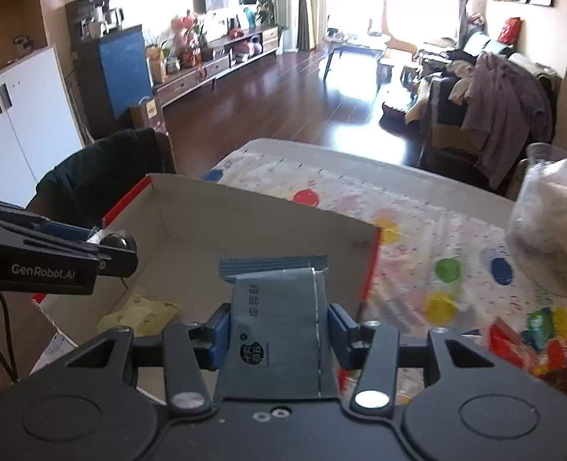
The depth of the spot at column 174, row 362 is seven centimetres.
Of the box at column 246, row 220 and the pale yellow packet at column 142, row 315, the more remote from the camera is the box.
Between the spot at column 322, row 108 and the grey-blue snack packet at column 278, row 330, the one that lies farther from the camera is the spot at column 322, row 108.
The box at column 246, row 220 and the grey-blue snack packet at column 278, row 330 sit about twenty-three centimetres from each other.
A string stretched from the pale yellow packet at column 142, row 315 to the spot at column 469, row 120 would measure one hundred eighty centimetres.
The spot at column 465, row 101 is farther from the camera than the spot at column 256, row 325 by one hundred thirty centimetres.
Comparing how far the spot at column 71, row 193 and the spot at column 241, row 288 are from the camera, the nearer is the spot at column 241, row 288.
From the spot at column 71, row 193 to the spot at column 465, row 101 it is one hundred eighty-two centimetres.
